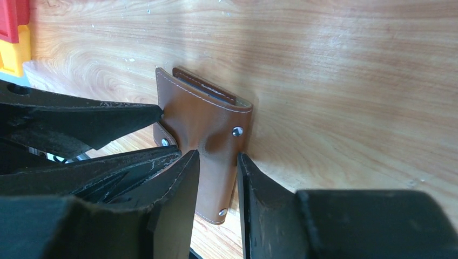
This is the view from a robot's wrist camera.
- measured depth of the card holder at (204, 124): 15cm.
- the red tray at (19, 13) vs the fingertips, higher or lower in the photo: Higher.
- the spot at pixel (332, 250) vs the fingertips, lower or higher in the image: Lower.
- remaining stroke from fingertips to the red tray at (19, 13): 26cm.
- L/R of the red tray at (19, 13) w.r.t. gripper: Left.
